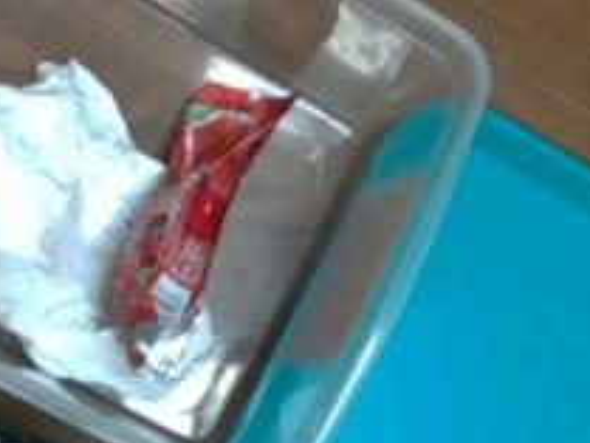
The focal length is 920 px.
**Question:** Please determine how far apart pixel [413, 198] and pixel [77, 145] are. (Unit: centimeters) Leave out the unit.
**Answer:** 13.1

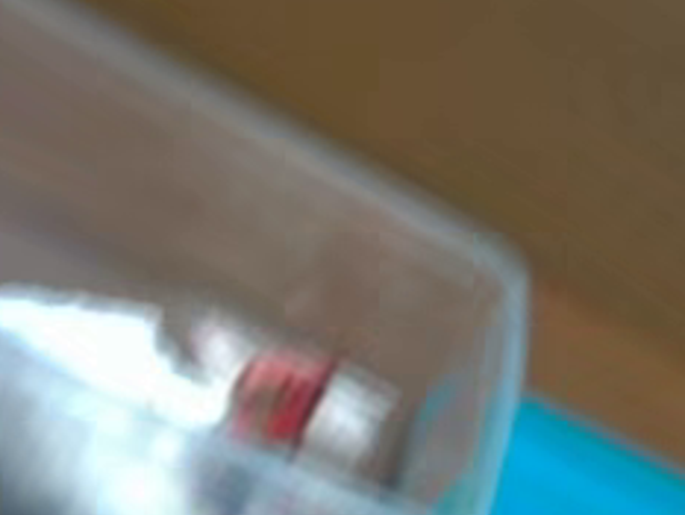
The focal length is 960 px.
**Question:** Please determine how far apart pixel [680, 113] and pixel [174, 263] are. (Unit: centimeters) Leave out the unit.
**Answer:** 32.1

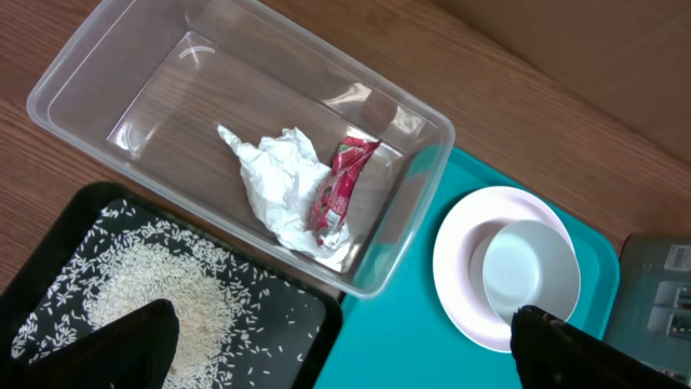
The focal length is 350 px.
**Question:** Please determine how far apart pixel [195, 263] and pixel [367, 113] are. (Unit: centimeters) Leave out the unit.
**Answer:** 23.6

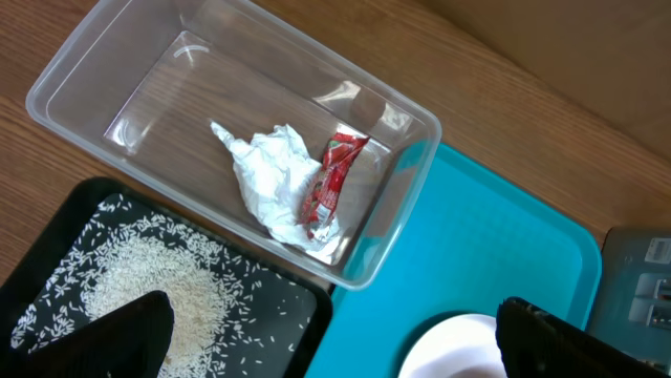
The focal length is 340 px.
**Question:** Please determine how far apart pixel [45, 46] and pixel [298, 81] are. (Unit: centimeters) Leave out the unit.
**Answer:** 27.1

